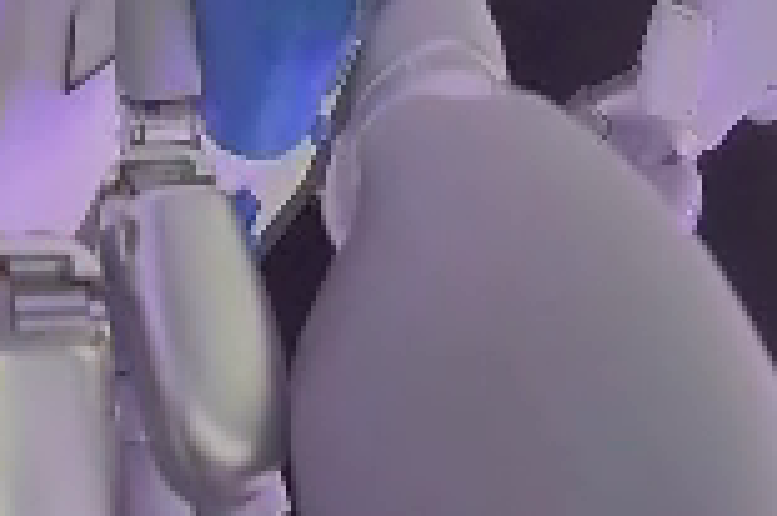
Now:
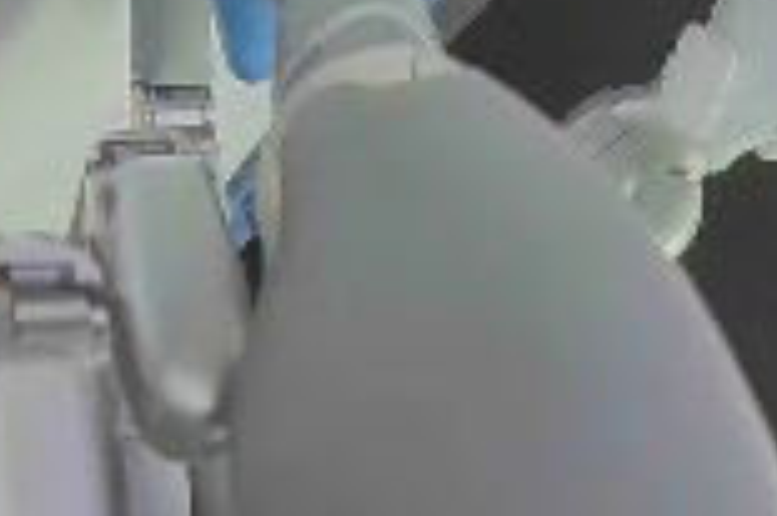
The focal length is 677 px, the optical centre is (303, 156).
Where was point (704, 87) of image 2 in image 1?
[684, 65]
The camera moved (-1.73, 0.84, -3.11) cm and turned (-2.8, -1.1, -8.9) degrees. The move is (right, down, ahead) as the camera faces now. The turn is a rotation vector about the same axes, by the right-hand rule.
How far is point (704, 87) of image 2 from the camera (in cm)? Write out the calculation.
In image 1: (684, 65)
Lens distortion: too large to triangulate
Depth by eye ~ 33.7 cm
